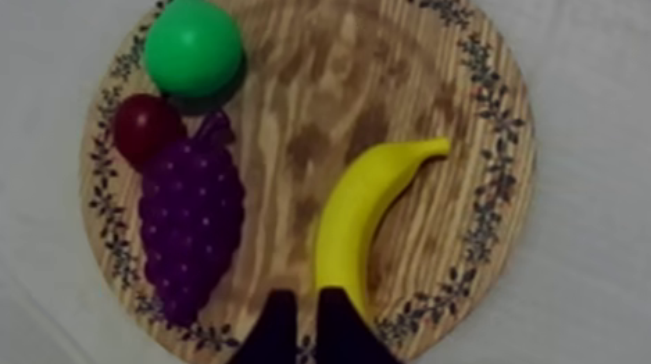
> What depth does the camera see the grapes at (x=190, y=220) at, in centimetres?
That's 32.5cm.
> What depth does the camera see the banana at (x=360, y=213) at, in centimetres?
That's 32.5cm.
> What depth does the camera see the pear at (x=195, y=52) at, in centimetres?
That's 35.5cm.
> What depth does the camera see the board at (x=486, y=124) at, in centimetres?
That's 34.4cm.
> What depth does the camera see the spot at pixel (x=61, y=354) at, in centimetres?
That's 37.9cm.
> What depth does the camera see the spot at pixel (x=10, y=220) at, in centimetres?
That's 41.9cm.
